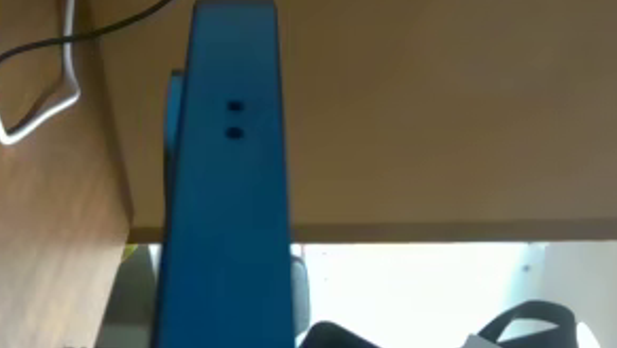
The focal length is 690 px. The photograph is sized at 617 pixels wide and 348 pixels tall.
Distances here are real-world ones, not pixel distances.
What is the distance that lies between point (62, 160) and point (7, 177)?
0.141 metres

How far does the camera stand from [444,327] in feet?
10.378

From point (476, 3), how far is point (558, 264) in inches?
91.93

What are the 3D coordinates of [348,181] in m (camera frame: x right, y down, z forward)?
(0.053, 0.011, 0.965)

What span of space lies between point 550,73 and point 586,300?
93.78 inches

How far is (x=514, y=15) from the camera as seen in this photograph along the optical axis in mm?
838

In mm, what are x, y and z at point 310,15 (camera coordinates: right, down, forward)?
(0, -190, 848)

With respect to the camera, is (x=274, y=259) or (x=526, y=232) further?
(x=526, y=232)

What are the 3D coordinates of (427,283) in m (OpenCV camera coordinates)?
(0.514, 0.482, 3.076)

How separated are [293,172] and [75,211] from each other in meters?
0.325

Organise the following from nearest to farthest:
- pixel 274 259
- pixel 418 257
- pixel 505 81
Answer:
1. pixel 274 259
2. pixel 505 81
3. pixel 418 257

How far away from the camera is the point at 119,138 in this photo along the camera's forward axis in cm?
94.0

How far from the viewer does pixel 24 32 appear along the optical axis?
637 millimetres

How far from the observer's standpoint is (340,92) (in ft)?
2.938

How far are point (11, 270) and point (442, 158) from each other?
0.577m

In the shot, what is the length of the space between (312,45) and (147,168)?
29.4 cm

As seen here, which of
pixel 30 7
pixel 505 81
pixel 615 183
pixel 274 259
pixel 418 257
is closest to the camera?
pixel 274 259

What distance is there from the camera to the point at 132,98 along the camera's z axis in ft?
2.990

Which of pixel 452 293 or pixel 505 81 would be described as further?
pixel 452 293

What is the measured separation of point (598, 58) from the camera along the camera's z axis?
859mm

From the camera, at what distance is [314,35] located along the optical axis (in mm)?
858

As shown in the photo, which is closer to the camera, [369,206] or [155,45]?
[155,45]

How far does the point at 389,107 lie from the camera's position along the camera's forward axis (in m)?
0.903
